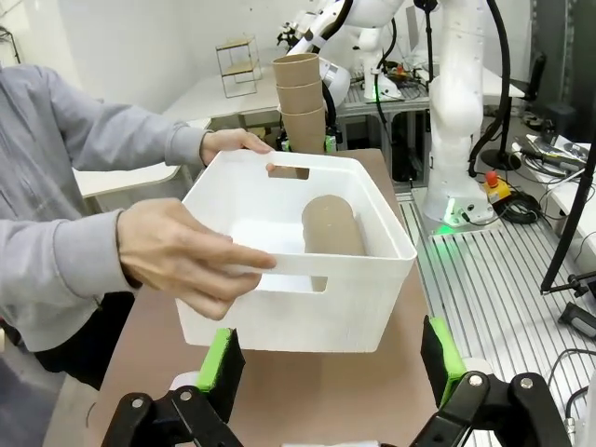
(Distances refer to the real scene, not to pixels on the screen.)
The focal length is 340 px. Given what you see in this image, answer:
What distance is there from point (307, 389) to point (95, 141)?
57.9cm

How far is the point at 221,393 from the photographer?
4.06 inches

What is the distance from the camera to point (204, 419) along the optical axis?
0.081m

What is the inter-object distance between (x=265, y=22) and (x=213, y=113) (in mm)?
1769

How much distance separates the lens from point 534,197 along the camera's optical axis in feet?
3.022

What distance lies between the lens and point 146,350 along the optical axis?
0.571 m

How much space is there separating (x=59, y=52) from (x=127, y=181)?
3.566ft

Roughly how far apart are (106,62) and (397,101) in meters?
1.818

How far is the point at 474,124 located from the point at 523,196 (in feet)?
1.406

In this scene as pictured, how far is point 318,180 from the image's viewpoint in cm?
56.2

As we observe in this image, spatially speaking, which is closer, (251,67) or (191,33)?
(251,67)

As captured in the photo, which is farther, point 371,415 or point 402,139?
point 402,139

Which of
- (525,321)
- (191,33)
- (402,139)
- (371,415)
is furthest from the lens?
(191,33)

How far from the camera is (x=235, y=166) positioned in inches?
21.66

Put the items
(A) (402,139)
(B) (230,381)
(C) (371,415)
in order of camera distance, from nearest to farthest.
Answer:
(B) (230,381) → (C) (371,415) → (A) (402,139)

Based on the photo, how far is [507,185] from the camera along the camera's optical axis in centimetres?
90.6

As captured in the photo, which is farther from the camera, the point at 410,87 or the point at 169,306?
the point at 410,87

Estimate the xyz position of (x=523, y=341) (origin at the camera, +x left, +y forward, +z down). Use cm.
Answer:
(-49.2, 59.9, 24.4)

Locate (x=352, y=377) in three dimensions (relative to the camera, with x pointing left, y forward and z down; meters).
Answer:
(-0.082, 0.488, 0.229)

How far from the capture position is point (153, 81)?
2.318 metres

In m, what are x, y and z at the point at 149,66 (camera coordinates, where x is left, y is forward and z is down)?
(1.177, 2.254, -1.284)

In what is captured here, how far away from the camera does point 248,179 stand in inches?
22.22

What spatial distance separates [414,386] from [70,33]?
2.160 m
